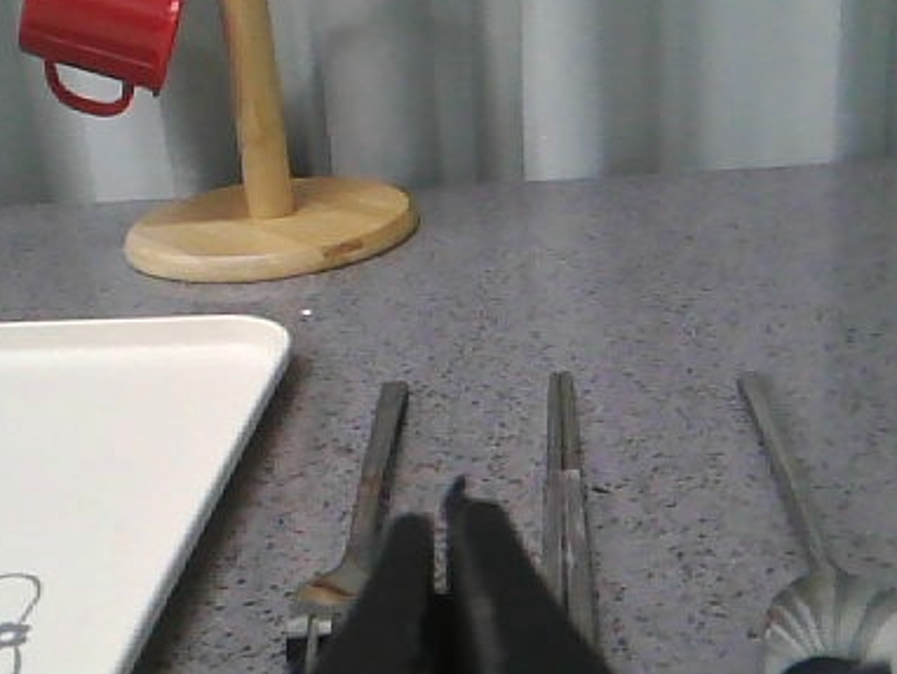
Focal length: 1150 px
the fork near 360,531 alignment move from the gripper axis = Left 23 mm, down 108 mm.
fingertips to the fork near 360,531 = 209 mm.
